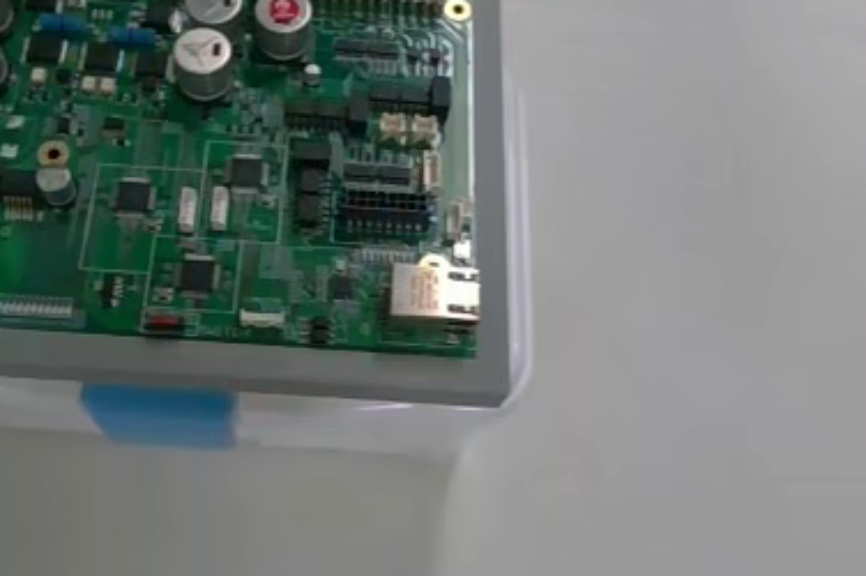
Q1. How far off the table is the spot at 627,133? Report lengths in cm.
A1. ~0.0 centimetres

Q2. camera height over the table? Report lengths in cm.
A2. ~38.5 centimetres

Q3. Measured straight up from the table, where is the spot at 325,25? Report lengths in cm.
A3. ~14.5 centimetres

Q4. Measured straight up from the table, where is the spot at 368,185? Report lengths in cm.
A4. ~14.4 centimetres

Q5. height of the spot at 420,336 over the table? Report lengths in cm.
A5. ~14.3 centimetres

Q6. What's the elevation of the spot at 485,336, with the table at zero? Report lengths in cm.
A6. ~14.4 centimetres

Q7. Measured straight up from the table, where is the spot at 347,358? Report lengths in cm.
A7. ~14.2 centimetres

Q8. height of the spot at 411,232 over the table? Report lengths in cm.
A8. ~14.4 centimetres

